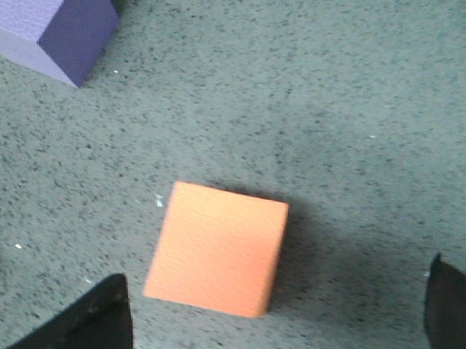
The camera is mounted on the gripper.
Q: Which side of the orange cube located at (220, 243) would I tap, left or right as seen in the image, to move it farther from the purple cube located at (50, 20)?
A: left
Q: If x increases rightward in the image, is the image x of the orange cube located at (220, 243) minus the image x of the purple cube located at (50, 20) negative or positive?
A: positive
